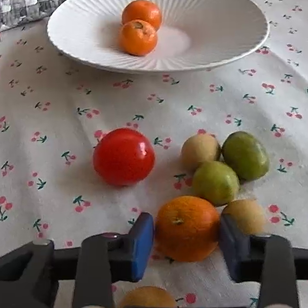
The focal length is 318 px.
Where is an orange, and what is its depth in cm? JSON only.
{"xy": [187, 228], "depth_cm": 14.2}
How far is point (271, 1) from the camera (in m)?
0.41
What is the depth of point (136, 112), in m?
0.25
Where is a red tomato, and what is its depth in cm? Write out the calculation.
Location: (124, 156)
Endpoints: (96, 173), (149, 142)
Size in pixels = √((149 - 96)² + (173 - 142)²) = 61 px
Physical size ≈ 3.9 cm
Depth = focal length · physical size / size in pixels = 318 · 3.9 / 61 = 20.3 cm
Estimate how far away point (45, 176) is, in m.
0.20
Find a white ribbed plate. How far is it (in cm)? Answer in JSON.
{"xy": [222, 31], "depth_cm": 31.1}
